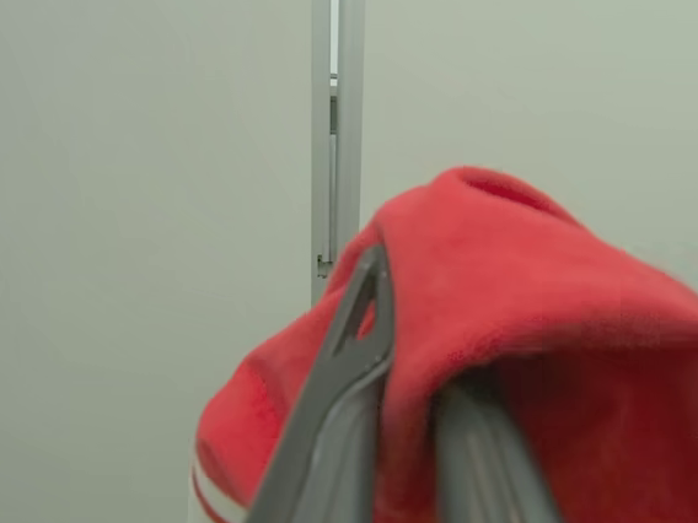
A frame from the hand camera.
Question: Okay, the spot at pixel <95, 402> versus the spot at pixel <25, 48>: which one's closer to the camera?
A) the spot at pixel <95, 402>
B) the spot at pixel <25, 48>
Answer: B

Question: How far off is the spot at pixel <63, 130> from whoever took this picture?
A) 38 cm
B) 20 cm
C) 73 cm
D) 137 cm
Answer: C

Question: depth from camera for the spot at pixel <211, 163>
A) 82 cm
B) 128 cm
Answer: A

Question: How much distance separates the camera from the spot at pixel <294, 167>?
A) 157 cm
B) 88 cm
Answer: B

